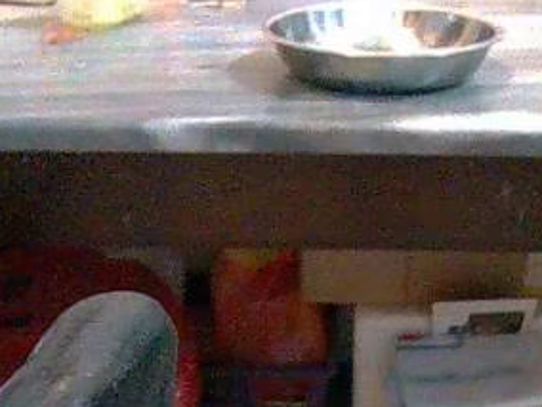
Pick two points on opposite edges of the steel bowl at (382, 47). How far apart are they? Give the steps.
Physical size ≈ 14.7 cm
Opposite edges: (268, 36), (483, 57)
Apparent size = √((483 − 268)² + (57 − 36)²) = 216 px
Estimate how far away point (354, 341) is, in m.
1.099
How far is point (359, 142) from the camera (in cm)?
45.2
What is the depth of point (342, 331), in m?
1.160
